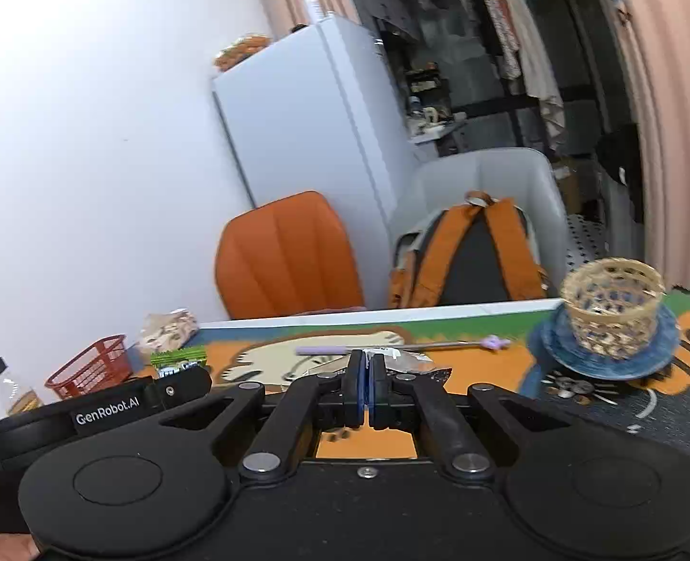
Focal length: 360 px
Guess how far pixel (455,56) is from the lens.
Depth: 2.558 m.
Guess how far pixel (349,117) is from the lens.
Depth: 1.005 m.
Guess how far pixel (333,125) is from the lens.
Depth: 1.033 m.
Guess how far pixel (570,196) is from the lens.
Depth: 2.239 m.
